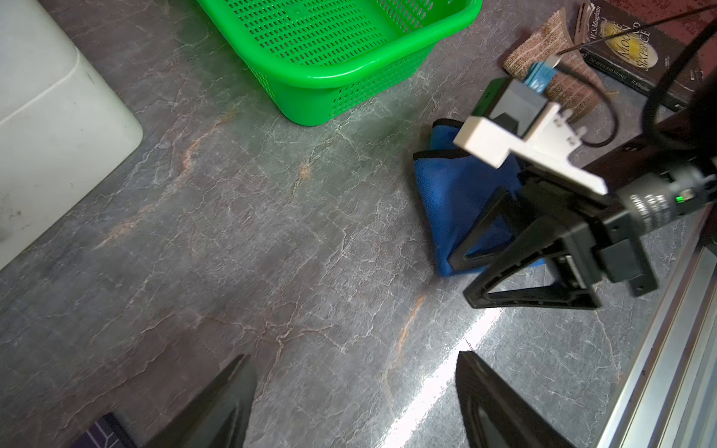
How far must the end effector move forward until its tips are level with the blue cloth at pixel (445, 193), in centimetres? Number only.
17.4
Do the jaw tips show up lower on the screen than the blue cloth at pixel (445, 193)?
yes
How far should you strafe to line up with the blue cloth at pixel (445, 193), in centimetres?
9.0 to the right
